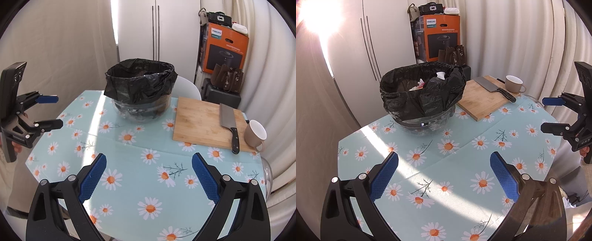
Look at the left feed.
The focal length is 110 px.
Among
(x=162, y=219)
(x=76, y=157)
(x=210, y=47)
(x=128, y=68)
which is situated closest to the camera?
(x=162, y=219)

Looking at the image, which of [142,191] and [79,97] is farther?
[79,97]

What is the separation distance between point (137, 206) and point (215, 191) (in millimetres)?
238

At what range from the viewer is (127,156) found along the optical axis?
331 millimetres

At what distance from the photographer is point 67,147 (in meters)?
0.348

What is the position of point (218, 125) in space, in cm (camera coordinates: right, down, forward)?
(27.6, 0.7, 38.3)

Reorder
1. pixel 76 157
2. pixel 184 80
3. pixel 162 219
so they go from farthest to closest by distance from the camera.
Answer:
pixel 184 80
pixel 76 157
pixel 162 219

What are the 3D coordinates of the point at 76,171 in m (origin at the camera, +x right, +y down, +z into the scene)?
(-0.226, 0.153, 0.285)

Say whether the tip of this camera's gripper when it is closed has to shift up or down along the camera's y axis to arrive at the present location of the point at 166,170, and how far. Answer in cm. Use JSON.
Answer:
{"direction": "down", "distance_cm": 9.4}

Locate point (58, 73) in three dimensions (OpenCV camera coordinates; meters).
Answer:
(-0.634, -0.357, 0.567)

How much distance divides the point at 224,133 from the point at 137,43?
1.337m

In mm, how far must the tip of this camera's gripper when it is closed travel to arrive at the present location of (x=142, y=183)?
187

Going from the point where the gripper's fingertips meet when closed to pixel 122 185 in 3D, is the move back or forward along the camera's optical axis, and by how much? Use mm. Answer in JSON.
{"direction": "forward", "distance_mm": 137}

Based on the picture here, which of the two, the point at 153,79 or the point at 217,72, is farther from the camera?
the point at 217,72

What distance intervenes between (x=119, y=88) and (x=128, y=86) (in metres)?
0.034

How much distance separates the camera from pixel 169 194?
247 millimetres

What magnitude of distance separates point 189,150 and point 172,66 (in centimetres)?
29.2

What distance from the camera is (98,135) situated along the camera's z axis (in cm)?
38.9

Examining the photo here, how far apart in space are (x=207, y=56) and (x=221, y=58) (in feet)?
0.472

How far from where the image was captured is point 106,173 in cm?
29.0

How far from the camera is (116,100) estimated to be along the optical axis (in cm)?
35.1

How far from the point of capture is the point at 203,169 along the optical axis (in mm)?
84

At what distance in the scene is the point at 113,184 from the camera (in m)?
0.267

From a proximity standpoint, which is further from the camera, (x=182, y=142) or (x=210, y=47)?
(x=210, y=47)

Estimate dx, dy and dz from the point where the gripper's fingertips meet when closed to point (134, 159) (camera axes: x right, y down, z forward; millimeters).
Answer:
(-40, 70, 194)

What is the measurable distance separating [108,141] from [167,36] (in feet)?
4.153

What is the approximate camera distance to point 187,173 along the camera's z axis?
0.283 m
